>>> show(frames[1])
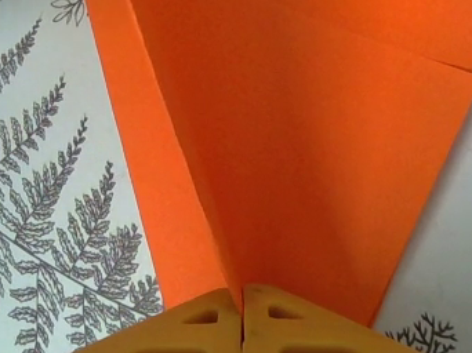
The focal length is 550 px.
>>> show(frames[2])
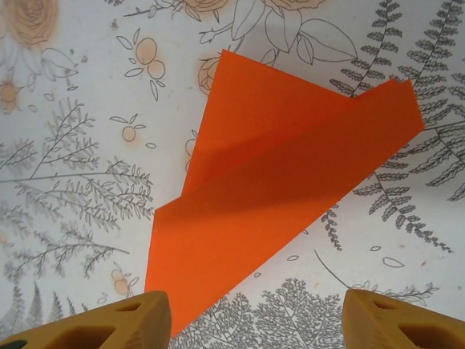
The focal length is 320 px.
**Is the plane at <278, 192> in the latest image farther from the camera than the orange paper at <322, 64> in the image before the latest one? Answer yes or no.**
Yes

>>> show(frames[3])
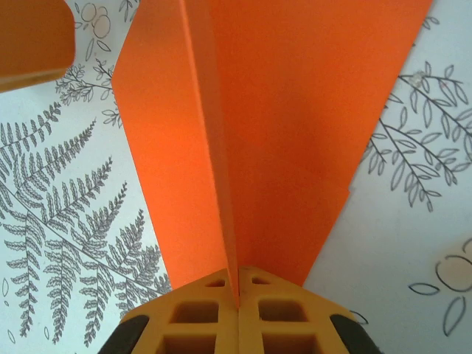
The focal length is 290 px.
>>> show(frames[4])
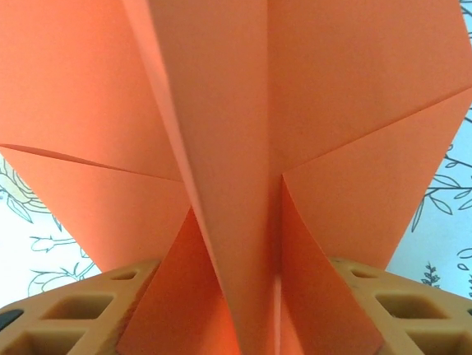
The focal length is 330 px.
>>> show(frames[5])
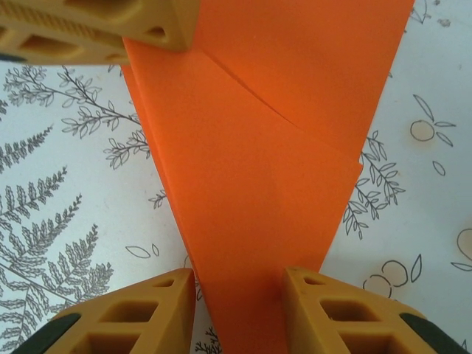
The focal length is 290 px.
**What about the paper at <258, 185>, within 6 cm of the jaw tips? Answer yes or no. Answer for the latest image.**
Yes

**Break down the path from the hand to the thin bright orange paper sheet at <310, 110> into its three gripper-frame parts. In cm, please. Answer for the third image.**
Right: 2.1 cm, up: 5.1 cm and forward: 1.8 cm

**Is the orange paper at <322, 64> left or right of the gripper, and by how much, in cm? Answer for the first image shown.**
Right: 1.4 cm

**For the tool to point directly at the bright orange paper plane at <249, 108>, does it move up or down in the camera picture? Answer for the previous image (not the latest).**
Up

